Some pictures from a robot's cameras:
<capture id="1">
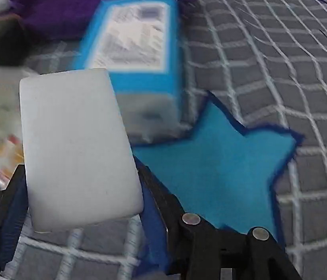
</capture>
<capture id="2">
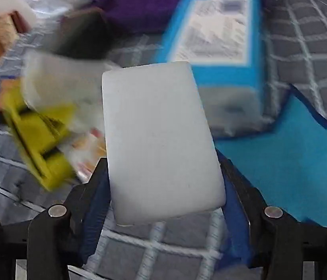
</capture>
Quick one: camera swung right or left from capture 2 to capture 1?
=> right
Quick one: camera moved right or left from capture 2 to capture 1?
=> right
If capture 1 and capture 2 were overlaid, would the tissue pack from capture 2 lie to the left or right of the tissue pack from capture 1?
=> right
